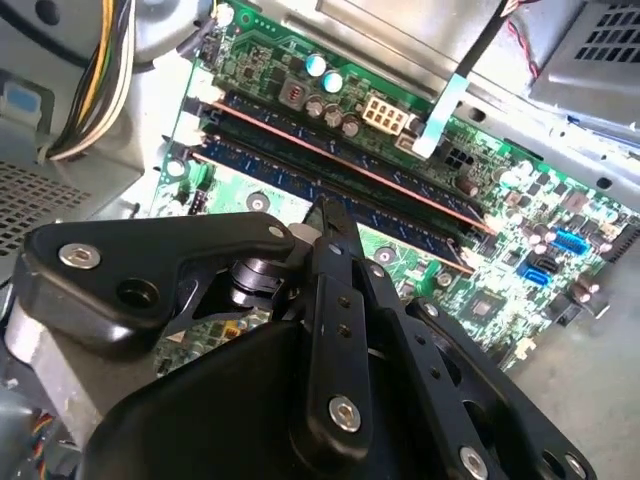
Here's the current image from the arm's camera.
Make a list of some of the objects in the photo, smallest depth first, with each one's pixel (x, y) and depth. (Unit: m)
perforated metal box: [27, 199]; 0.146 m
perforated metal box: [593, 75]; 0.155 m
blue RAM module: [217, 149]; 0.168 m
yellow and black cable bundle: [96, 88]; 0.172 m
blue RAM module: [437, 197]; 0.183 m
red wire: [533, 68]; 0.191 m
red wire: [45, 419]; 0.191 m
yellow and black cable bundle: [39, 431]; 0.192 m
green motherboard: [540, 238]; 0.205 m
blue SATA port: [565, 240]; 0.213 m
blue SATA port: [534, 275]; 0.219 m

